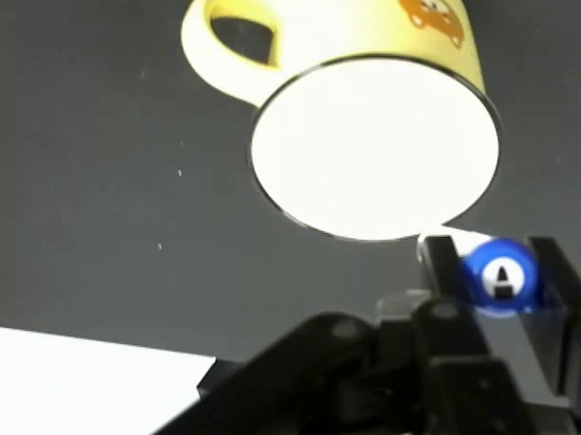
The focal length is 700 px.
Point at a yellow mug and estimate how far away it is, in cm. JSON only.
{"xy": [375, 136], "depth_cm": 25.2}
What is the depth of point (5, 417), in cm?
86.1
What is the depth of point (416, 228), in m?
0.287
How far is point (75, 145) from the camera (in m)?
0.374
